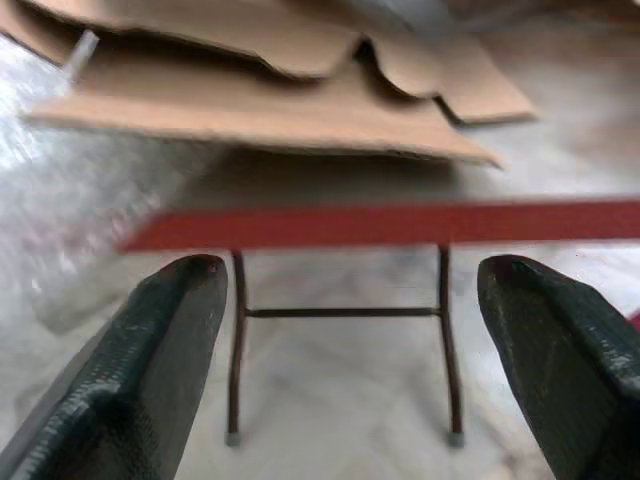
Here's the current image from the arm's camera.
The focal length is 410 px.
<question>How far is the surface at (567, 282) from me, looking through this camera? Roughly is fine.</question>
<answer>7cm</answer>
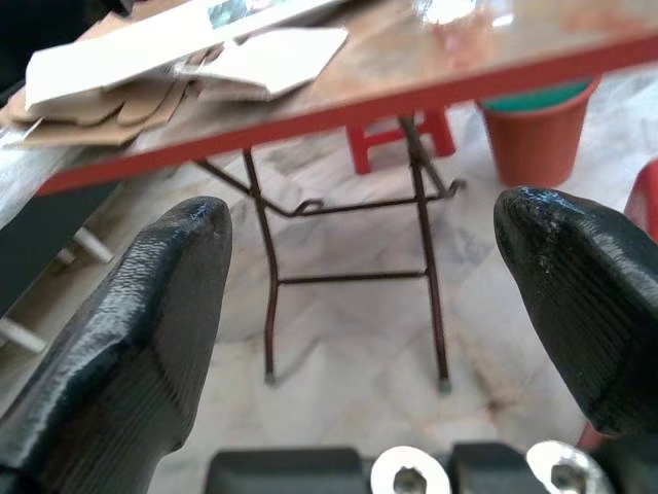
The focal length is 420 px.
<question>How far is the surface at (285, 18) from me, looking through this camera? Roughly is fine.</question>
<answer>33cm</answer>
